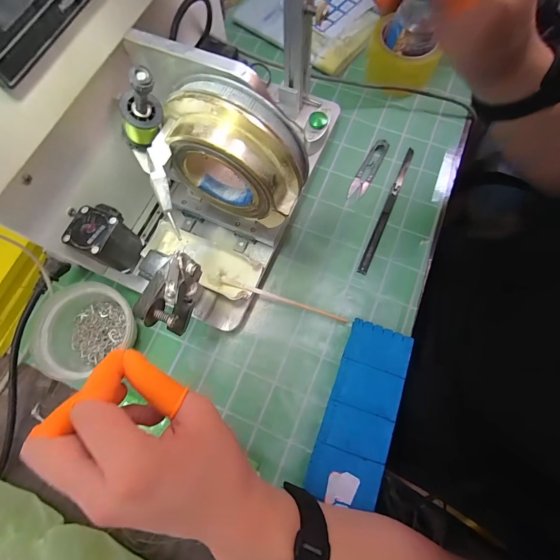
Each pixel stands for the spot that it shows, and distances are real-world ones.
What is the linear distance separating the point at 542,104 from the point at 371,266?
209mm

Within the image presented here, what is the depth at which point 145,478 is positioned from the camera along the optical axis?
6.51 inches

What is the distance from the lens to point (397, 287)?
1.182 feet

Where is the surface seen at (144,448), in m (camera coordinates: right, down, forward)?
(-0.078, 0.097, 0.170)

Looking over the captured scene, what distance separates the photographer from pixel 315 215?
0.388 metres

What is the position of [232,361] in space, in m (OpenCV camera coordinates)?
(-0.055, 0.095, 0.342)

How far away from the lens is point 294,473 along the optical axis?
0.302 meters

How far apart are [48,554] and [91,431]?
184 millimetres

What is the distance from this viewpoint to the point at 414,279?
0.362 metres

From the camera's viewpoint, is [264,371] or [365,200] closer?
[264,371]

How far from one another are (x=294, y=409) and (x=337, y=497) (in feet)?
0.284

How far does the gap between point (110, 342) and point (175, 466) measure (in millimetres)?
203

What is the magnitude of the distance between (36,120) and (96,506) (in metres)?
0.231

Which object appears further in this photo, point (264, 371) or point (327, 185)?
point (327, 185)

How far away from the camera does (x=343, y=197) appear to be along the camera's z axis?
39.4cm

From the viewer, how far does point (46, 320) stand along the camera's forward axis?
0.309 metres

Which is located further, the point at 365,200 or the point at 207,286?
the point at 365,200

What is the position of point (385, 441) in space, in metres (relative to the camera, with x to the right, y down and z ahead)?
(0.104, 0.159, 0.293)

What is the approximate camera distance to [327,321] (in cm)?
35.0

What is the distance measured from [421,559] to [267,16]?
688 mm

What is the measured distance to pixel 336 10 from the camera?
461 millimetres
